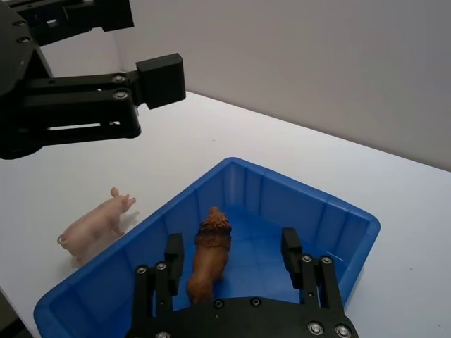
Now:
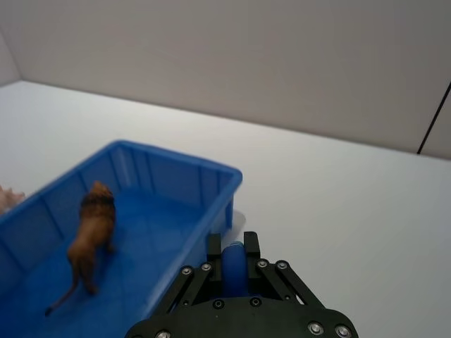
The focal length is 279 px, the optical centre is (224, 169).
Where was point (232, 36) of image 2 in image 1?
[358, 45]
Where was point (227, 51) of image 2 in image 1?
[348, 62]
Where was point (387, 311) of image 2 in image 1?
out of view
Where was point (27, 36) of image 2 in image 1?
[134, 30]
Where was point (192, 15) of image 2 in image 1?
[314, 18]
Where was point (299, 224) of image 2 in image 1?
[432, 286]
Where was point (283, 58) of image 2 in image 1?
[420, 76]
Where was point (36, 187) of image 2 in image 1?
[139, 188]
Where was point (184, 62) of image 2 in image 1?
[293, 68]
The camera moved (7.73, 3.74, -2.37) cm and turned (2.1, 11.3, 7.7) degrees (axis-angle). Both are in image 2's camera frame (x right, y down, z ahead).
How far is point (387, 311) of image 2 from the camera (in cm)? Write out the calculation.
In image 1: out of view, so can't triangulate
Depth by eye ≈ 25.2 cm
